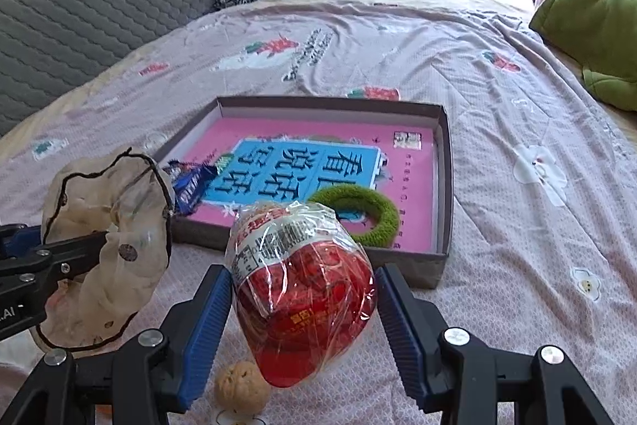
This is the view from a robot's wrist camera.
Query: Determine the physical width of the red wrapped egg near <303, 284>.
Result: The real width of the red wrapped egg near <303, 284> is roughly 0.050 m.
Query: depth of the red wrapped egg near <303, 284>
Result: The camera is separated from the red wrapped egg near <303, 284> by 0.106 m.
